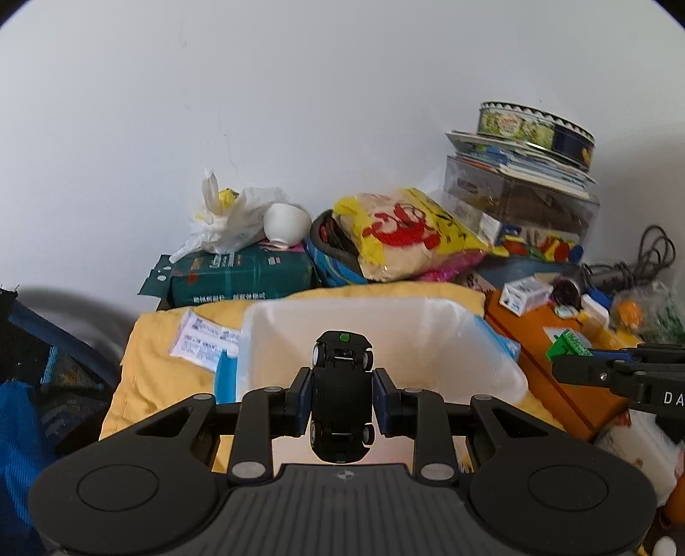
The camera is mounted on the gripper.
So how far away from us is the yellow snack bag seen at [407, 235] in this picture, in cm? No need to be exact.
52 centimetres
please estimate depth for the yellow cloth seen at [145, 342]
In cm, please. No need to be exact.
43 centimetres
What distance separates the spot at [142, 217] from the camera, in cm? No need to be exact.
62 centimetres
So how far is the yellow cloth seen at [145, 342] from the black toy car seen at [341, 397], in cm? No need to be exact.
42 centimetres
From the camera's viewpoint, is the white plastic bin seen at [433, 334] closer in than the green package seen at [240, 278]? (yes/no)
Yes
